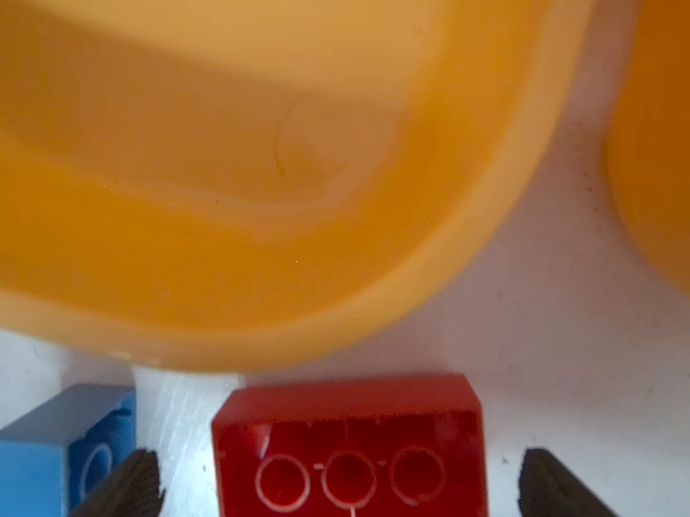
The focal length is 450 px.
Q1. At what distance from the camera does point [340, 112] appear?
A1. 11.8 centimetres

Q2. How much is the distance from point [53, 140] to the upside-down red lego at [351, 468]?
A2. 11.5 centimetres

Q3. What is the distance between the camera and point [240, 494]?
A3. 11.1 centimetres

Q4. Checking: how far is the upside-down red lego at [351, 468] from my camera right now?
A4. 10.8 centimetres

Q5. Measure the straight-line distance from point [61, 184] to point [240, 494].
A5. 9.0 centimetres

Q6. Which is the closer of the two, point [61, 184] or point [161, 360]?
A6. point [161, 360]

